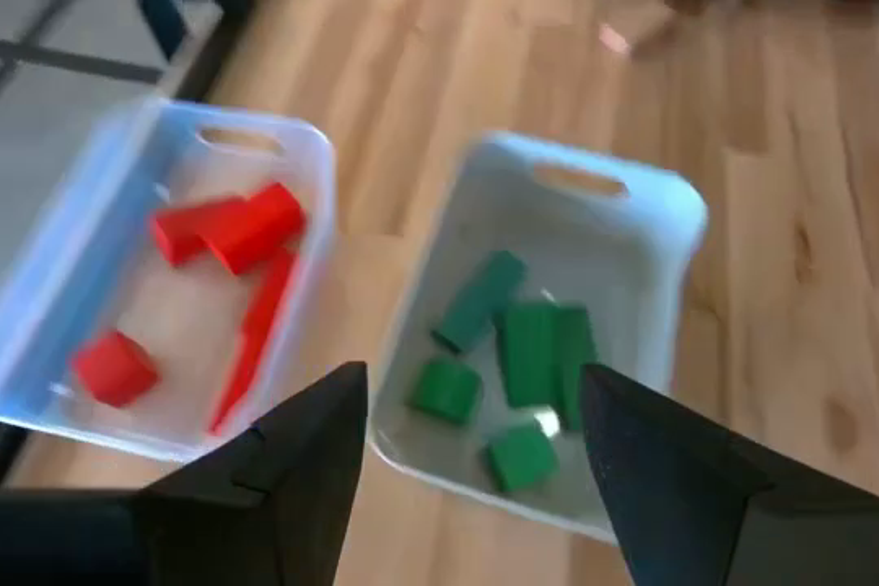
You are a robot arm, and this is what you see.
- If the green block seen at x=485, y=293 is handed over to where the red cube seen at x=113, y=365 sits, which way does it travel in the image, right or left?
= left
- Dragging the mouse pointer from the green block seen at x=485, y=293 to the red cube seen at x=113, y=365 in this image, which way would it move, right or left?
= left
